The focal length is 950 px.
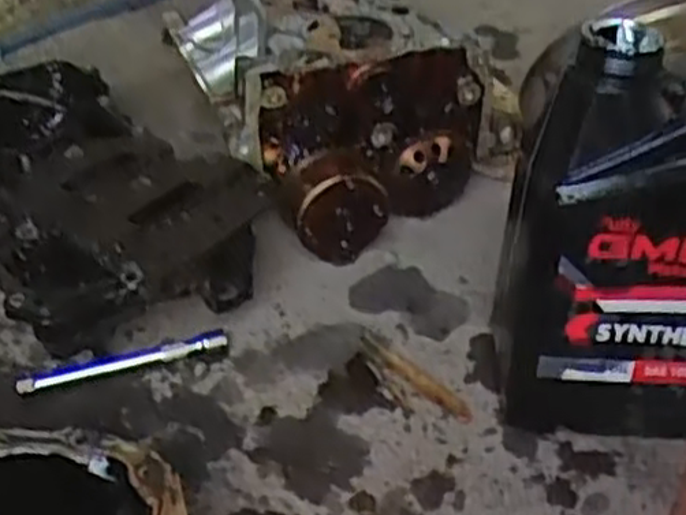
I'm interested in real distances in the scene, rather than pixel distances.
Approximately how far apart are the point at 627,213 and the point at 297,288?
30.4 centimetres

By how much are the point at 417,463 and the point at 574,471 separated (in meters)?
0.108

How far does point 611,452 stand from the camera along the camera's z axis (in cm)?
66.9

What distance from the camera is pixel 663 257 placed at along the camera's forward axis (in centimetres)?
57.4

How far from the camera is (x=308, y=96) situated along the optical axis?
81.0 centimetres

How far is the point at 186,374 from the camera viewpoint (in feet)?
2.338

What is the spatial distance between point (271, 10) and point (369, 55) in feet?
0.405

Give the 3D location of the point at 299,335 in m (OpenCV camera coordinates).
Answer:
(-0.034, 0.061, 0.755)

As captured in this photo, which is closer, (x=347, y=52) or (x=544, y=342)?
(x=544, y=342)

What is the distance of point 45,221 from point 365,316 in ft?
0.870

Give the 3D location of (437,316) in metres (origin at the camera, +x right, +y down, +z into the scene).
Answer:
(0.080, 0.049, 0.799)

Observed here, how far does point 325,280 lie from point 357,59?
19.6 cm

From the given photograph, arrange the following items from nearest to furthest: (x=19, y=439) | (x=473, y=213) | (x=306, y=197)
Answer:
(x=19, y=439)
(x=306, y=197)
(x=473, y=213)

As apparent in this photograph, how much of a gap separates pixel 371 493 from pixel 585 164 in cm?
25.9

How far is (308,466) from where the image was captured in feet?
2.164

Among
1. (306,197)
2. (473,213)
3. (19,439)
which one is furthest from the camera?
(473,213)

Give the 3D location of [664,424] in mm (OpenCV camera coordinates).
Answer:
(224, 116, 661)

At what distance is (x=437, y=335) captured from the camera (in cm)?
78.3

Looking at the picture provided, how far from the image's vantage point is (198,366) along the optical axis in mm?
717

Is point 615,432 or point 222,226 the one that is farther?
point 222,226

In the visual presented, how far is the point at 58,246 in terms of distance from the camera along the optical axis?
69.4 cm

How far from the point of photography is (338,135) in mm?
836

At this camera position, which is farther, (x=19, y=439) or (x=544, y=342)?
(x=544, y=342)
